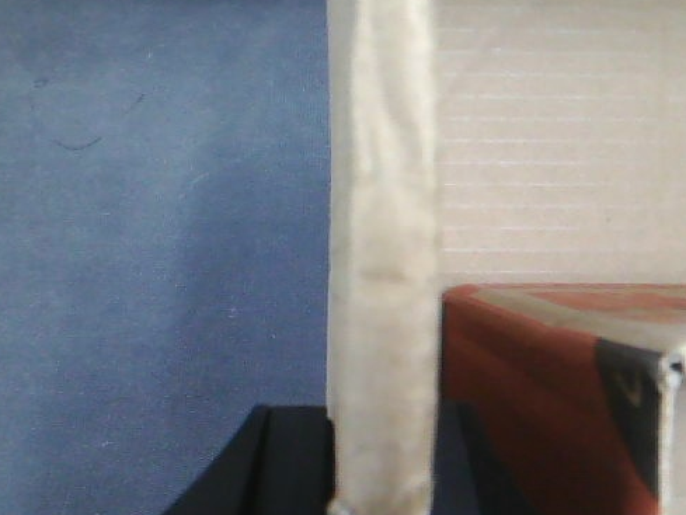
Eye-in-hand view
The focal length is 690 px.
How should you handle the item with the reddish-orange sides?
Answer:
Grip it gently by its sides so that its thin walls don't get crushed.
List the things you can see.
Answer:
Cardboard box, reddish-orange box, blue surface, gripper fingers
How far off is the carton at <535, 424> from the surface at <646, 414> in cm? Number only.
Answer:
3.9
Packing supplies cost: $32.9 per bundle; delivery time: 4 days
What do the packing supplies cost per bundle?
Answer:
The packing supplies cost $32.9 per bundle.
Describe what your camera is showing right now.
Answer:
A close-up looks down over the pale edge of what seems to be a cardboard box, with a reddish-orange box inside it on the right, a blue surface on the left and dark gripper fingers at the bottom.
What is the distance between the camera and the surface at <291, 4> in cm? Number only.
Answer:
77.6
is the surface at <522, 105> closer than 41 centimetres to the camera
(Y/N)
Answer:
Y
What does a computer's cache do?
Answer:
It keeps frequently used data close at hand so that it can be fetched faster.
